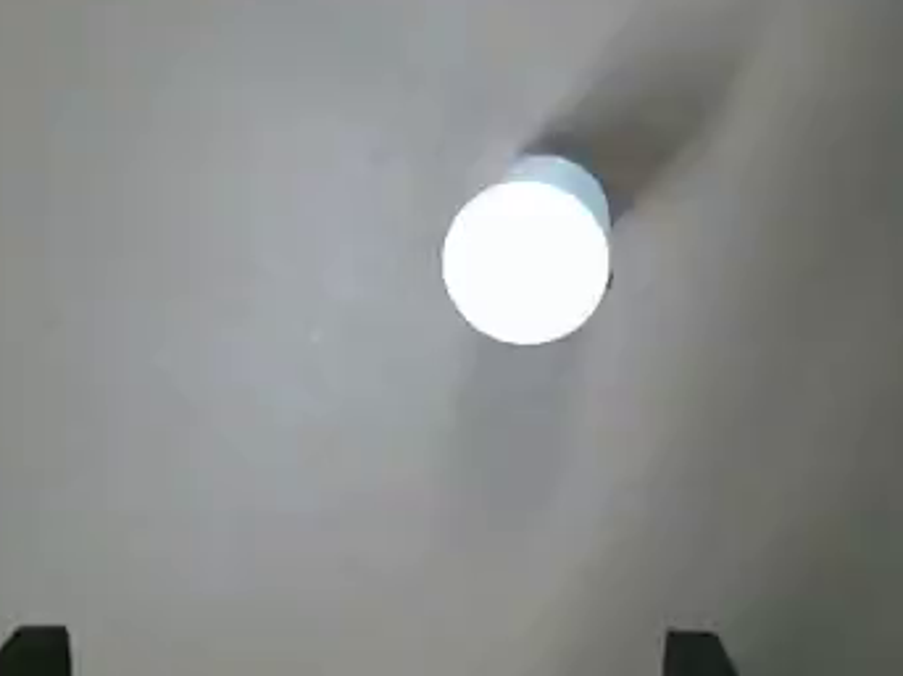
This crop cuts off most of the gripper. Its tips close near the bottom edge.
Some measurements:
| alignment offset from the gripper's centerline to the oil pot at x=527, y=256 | right by 1.6 inches, up by 1.7 inches |
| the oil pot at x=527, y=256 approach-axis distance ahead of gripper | 8.7 inches |
